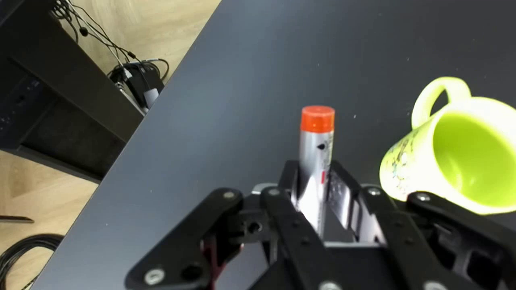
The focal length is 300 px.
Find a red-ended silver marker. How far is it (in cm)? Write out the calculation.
Pixel: (315, 169)
Edge pixels: (299, 169), (328, 172)
Size in the image = √((328 − 299)² + (172 − 169)²) = 29 px
Physical size ≈ 1.5 cm
Distance from the camera = focal length × physical size / size in the image = 300 × 1.5 / 29 = 15.5 cm
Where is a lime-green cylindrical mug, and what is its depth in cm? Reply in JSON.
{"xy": [427, 160], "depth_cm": 20.3}
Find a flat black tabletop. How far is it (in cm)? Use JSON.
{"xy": [202, 141], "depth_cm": 31.8}
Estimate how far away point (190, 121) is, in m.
0.33
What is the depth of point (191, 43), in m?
1.25
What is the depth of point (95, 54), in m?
1.22
